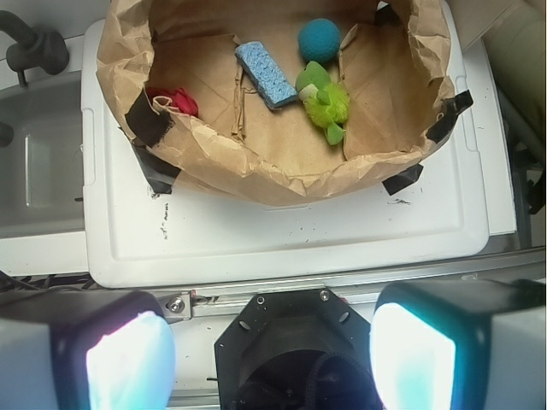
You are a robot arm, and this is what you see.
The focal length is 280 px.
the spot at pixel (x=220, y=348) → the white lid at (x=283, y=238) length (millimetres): 118
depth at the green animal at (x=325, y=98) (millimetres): 245
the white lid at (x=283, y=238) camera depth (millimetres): 278
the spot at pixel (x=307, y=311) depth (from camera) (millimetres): 256
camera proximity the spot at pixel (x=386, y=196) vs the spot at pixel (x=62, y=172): spot at pixel (x=386, y=196)
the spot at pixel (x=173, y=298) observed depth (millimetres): 269
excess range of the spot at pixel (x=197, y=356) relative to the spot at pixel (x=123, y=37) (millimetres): 111
